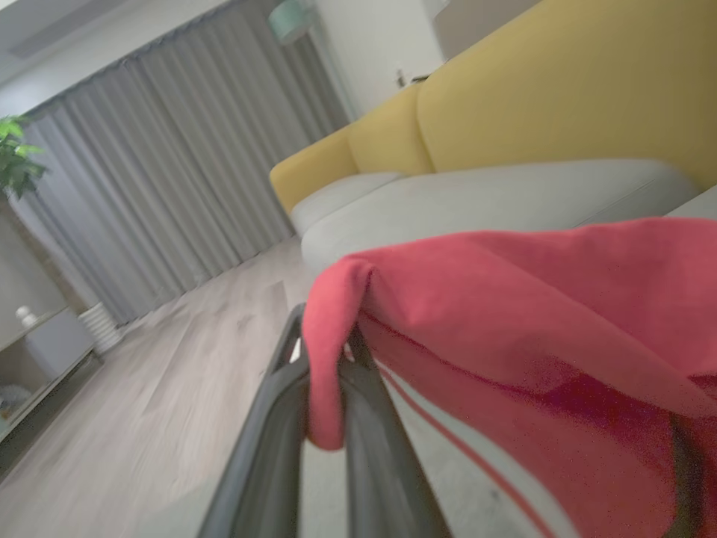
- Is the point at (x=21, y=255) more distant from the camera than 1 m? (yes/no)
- yes
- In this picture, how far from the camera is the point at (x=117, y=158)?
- Approximately 3.10 m.
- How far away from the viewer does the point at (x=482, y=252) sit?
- Looks like 0.12 m.
